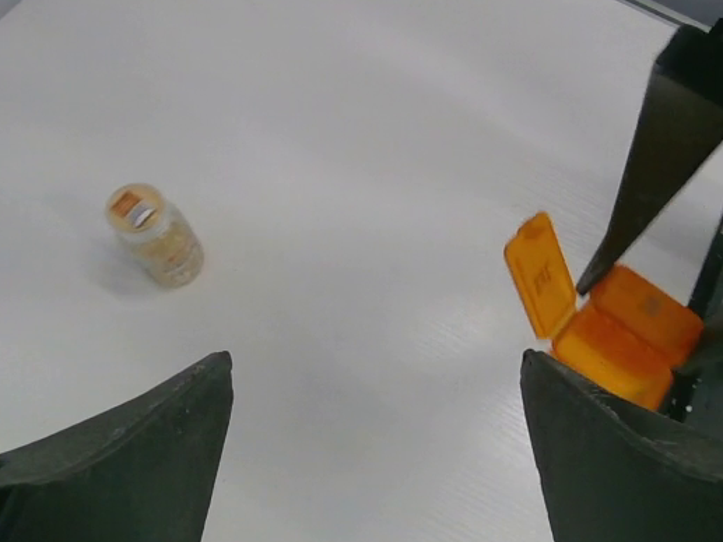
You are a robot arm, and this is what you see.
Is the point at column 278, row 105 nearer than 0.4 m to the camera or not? No.
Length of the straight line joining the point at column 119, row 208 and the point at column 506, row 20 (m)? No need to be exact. 0.44 m.
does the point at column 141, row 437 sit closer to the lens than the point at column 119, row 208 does Yes.
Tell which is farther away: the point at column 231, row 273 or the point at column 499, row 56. The point at column 499, row 56.
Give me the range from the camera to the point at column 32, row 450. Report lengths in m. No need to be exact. 0.09 m.
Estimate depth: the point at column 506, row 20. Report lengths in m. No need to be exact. 0.58 m.
